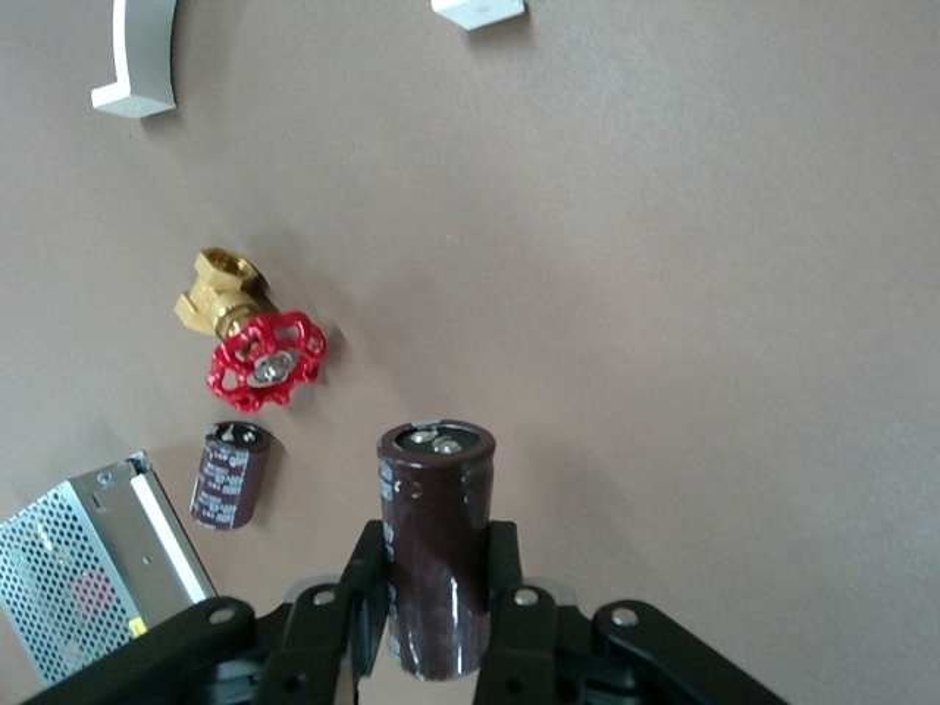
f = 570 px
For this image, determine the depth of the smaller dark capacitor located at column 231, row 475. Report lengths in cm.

around 27 centimetres

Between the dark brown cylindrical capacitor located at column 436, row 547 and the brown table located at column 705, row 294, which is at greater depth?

the brown table

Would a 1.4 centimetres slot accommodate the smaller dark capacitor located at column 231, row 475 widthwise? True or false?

false

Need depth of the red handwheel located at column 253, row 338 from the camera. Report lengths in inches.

around 9 inches

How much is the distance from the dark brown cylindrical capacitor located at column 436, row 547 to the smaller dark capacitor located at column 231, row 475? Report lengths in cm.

around 17 centimetres

